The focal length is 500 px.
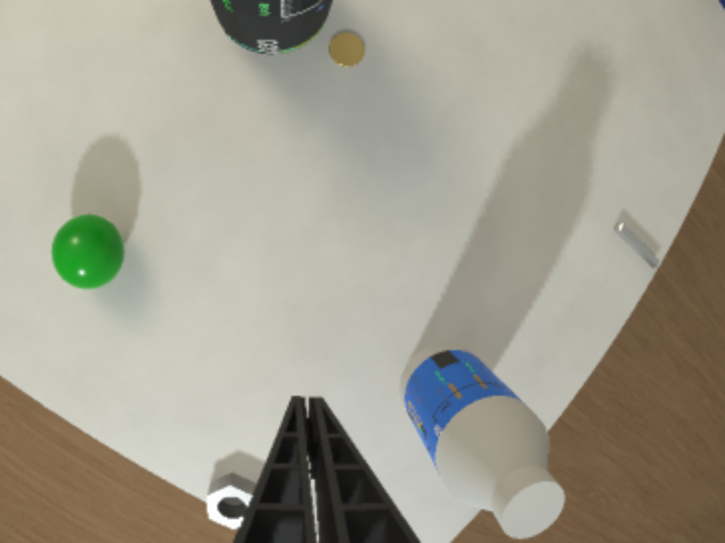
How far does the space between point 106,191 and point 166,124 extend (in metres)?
0.05

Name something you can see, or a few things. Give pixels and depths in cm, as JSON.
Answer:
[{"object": "ball", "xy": [88, 251], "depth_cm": 23.1}, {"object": "coin", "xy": [347, 50], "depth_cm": 27.2}, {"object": "nut", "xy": [224, 508], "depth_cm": 30.7}, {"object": "bottle", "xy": [481, 438], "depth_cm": 21.4}]

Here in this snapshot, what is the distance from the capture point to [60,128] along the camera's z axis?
25.2 cm

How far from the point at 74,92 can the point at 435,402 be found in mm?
272

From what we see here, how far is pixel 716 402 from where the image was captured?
1.19 m

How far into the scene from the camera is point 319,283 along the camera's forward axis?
296 mm

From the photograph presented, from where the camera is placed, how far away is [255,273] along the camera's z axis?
289mm

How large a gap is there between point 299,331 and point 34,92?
22.3 cm

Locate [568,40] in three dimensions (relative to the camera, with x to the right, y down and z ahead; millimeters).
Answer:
(142, -152, 294)

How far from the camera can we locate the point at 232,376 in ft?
0.98

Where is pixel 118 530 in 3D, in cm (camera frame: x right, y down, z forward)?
(-55.5, 61.3, 96.6)

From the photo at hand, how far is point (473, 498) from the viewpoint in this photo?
0.21m

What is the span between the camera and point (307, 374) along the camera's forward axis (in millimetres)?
306

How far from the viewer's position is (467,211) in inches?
11.93

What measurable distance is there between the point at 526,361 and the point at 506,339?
0.079 ft
